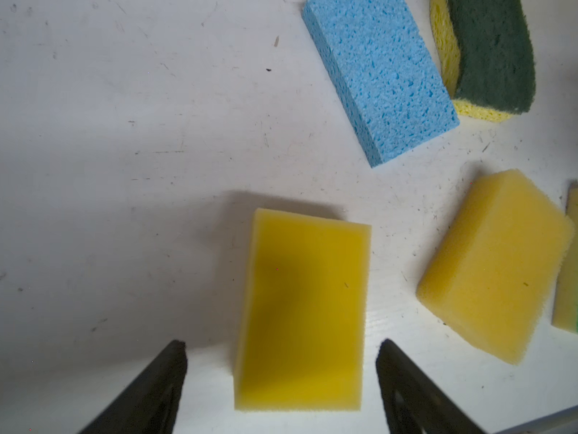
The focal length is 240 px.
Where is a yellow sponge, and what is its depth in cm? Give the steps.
Position in the image: (298, 362)
Edges: (244, 308), (364, 316)
Apparent span = √((364 − 244)² + (316 − 308)²) = 120 px
Real span ≈ 6.9 cm
Distance = focal length × real span / apparent span = 240 × 6.9 / 120 = 13.8 cm
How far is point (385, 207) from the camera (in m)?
0.181
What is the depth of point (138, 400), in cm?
6.6
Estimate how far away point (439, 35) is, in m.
0.196
